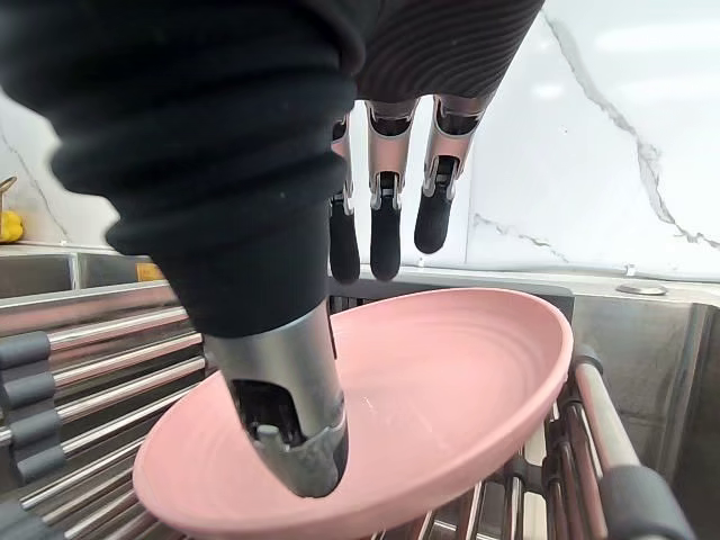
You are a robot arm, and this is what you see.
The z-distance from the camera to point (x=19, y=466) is 13.4 centimeters.
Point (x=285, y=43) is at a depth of 4.3 centimeters.
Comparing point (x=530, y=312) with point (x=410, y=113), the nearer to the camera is point (x=410, y=113).
